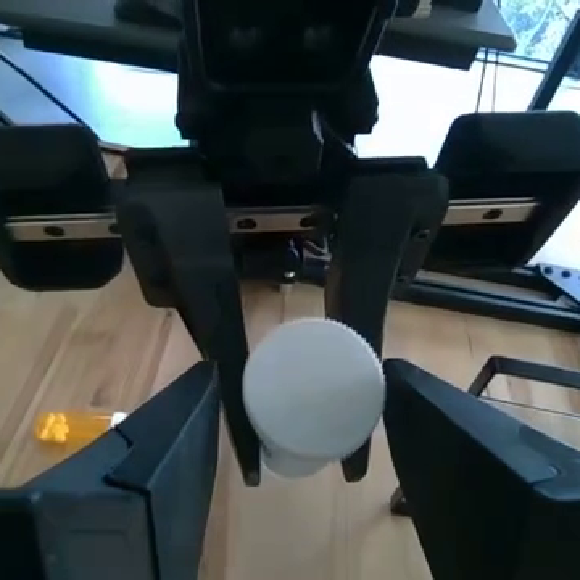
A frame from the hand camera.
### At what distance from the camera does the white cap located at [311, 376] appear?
9.8 centimetres

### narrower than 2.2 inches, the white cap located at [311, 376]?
yep

